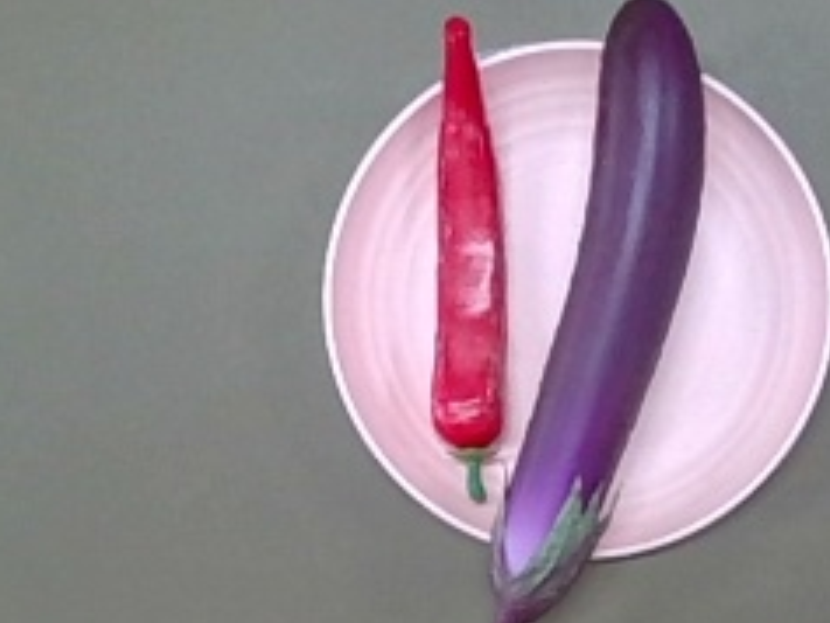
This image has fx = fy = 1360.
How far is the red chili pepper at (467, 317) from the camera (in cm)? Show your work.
Real span: about 17.2 cm
Endpoints: (467, 22), (467, 484)
Apparent span = 484 - 22 = 462 px
Depth = focal length * real span / apparent span = 1360 * 17.2 / 462 = 50.6 cm
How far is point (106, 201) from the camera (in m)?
0.55
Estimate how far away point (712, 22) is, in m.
0.53
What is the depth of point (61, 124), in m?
0.54
